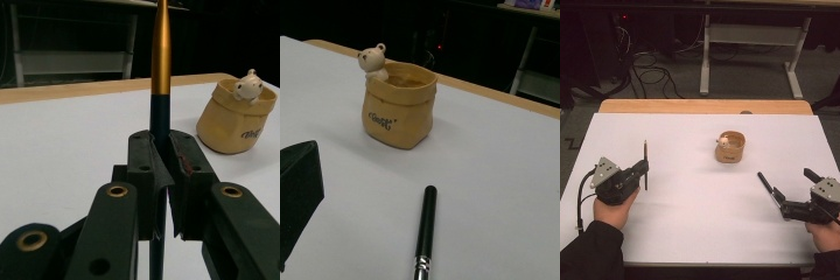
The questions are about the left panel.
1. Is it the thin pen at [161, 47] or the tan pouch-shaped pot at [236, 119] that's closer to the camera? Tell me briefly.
Going with the thin pen.
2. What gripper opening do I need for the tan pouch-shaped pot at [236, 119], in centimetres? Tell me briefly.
Something like 7.3 cm.
